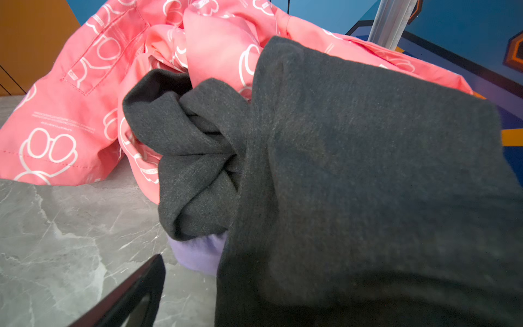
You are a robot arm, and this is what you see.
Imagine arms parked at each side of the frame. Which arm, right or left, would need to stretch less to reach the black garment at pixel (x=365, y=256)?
Right
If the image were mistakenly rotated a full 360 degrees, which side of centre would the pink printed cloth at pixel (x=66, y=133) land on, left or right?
Left
